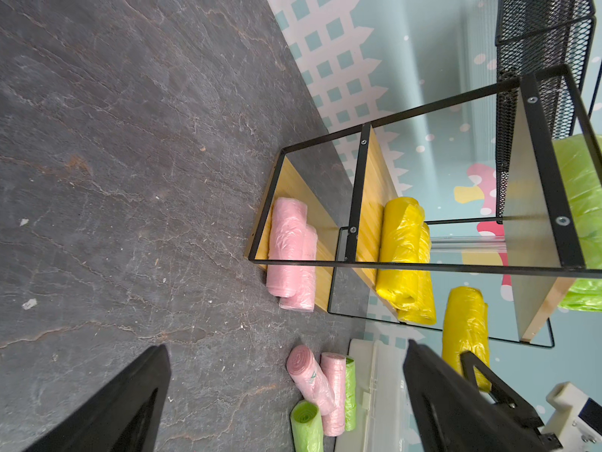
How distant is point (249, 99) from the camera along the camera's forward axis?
406mm

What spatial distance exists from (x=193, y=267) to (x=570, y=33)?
1.674 ft

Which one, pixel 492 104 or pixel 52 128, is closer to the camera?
pixel 52 128

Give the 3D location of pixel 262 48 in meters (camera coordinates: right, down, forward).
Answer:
(-0.071, -0.302, 0.445)

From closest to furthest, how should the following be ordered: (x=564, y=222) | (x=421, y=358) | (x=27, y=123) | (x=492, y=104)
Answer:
(x=421, y=358) → (x=27, y=123) → (x=564, y=222) → (x=492, y=104)

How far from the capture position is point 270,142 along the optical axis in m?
0.450

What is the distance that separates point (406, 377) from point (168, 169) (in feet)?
0.952

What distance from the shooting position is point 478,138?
24.31 inches

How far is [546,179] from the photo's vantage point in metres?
0.232

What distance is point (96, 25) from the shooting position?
22.4 centimetres

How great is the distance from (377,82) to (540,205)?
1.426ft

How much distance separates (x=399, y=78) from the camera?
553 millimetres

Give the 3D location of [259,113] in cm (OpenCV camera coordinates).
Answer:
(-7.3, -18.3, 42.8)

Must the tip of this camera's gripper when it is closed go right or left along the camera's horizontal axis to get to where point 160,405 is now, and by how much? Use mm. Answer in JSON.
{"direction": "left", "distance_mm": 47}

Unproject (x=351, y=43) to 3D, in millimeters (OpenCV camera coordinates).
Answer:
(102, -352, 519)

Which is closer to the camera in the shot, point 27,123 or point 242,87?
point 27,123

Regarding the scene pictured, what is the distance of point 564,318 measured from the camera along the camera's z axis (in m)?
0.695

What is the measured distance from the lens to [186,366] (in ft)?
0.949

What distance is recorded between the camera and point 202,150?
32.3 centimetres

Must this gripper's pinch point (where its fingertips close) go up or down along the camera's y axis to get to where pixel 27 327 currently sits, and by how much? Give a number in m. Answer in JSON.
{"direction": "down", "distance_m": 0.024}

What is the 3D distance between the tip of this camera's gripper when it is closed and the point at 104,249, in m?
0.220

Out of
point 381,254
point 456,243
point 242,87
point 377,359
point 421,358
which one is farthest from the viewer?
point 456,243

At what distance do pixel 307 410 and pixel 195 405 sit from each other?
0.242 meters

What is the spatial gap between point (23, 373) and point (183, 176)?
211 mm

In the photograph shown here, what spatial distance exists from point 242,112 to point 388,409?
0.657 m

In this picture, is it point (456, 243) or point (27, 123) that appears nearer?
point (27, 123)

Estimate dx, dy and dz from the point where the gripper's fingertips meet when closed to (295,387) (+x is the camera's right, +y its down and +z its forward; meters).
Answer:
(-0.005, 0.232, 0.382)
